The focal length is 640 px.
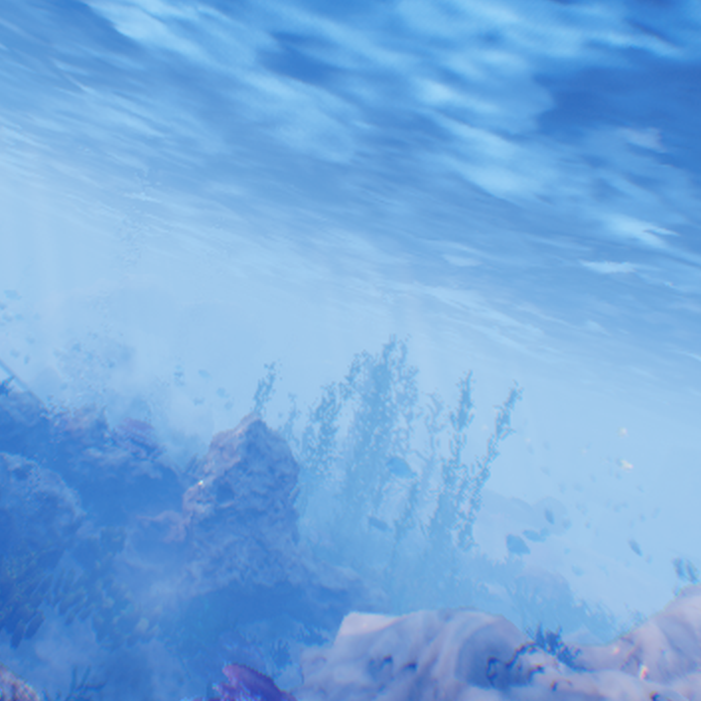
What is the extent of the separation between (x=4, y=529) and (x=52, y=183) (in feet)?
116

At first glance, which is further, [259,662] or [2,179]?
[2,179]

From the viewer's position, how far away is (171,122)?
20571mm

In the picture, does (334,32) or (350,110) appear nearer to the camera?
(334,32)

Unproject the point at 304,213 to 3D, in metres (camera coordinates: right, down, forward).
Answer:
(-2.11, -6.20, 27.69)

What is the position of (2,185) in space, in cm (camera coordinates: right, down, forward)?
(-3028, -1426, 5001)

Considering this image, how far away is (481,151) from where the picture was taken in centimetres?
1611

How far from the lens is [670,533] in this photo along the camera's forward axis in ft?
169

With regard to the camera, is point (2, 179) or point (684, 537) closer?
point (2, 179)

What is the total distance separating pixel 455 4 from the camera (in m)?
10.4

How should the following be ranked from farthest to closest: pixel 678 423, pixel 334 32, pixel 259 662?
pixel 678 423
pixel 259 662
pixel 334 32

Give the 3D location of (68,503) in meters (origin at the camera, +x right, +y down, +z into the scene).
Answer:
(-5.67, 2.99, 12.63)

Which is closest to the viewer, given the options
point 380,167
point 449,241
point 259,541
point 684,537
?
point 259,541

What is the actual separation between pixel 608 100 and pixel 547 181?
462 cm

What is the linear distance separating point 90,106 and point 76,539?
51.1 ft

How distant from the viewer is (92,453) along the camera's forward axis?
593 inches

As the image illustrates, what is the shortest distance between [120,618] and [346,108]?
40.4ft

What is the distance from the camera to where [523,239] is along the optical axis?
875 inches

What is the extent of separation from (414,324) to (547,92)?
1577 inches

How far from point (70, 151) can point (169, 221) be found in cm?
1153

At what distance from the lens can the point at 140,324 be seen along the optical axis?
5124cm

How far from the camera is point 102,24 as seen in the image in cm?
1453

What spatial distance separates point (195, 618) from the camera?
42.5ft
